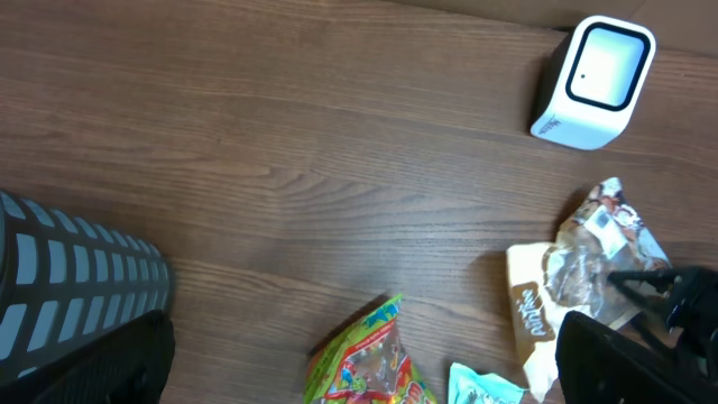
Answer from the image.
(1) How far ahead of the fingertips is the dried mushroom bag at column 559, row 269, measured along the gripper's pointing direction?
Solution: 24.8 centimetres.
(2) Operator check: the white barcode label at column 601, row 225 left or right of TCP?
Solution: Right.
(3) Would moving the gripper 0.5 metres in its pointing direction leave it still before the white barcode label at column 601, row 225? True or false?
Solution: False.
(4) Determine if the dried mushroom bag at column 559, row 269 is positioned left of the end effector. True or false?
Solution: False.
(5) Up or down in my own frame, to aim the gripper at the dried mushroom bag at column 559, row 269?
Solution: Down.
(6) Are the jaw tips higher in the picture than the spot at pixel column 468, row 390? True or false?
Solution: True.
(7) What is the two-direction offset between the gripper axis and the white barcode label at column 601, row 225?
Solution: Right: 26.9 centimetres, down: 12.7 centimetres.
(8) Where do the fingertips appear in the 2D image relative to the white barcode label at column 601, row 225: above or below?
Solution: Below.
